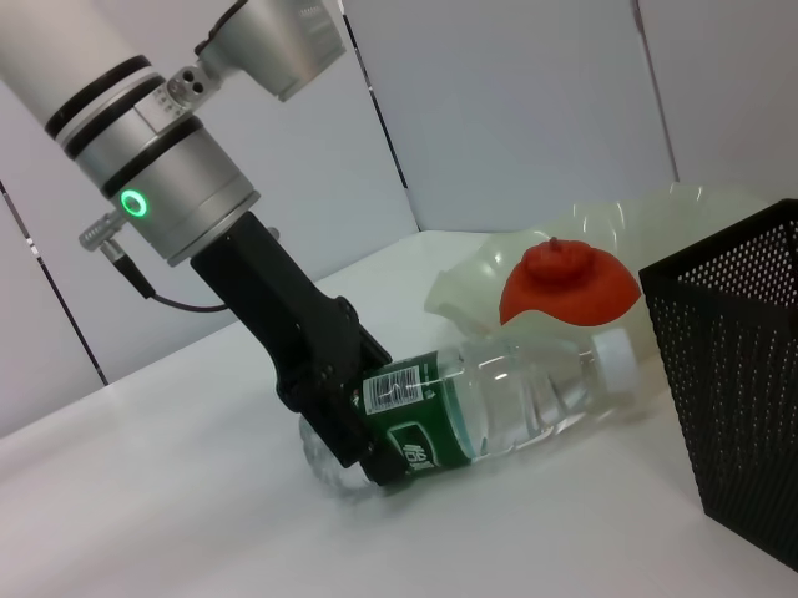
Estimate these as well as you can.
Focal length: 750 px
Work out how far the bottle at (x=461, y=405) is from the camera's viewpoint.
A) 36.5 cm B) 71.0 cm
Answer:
A) 36.5 cm
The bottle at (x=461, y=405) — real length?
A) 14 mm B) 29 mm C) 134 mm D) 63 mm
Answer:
C) 134 mm
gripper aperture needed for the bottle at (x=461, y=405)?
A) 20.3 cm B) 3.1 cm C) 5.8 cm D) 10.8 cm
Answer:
C) 5.8 cm
